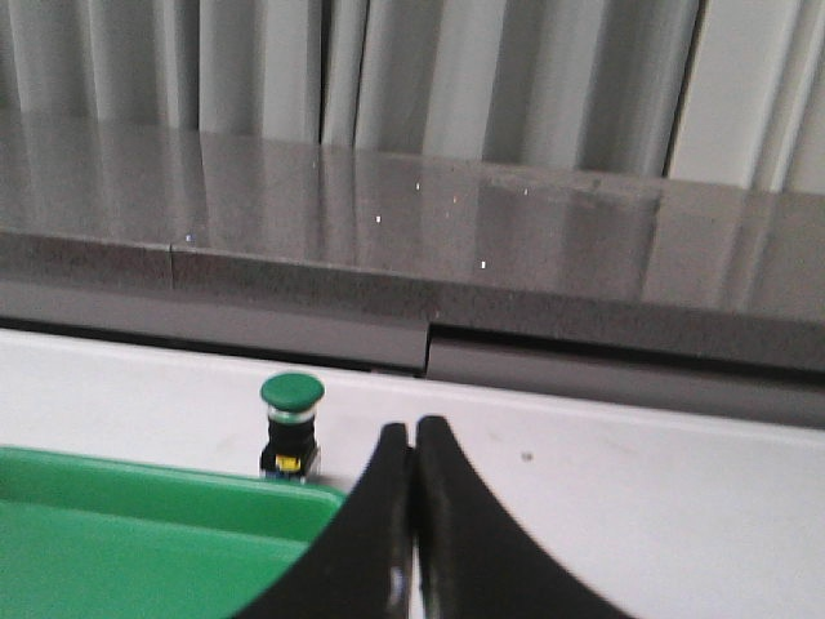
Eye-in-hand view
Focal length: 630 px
Prompt: Does the green button appear on the left or right relative to the tool tip?
Response: left

Prompt: the depth at the green button? (Unit: cm) Number only.
Response: 38

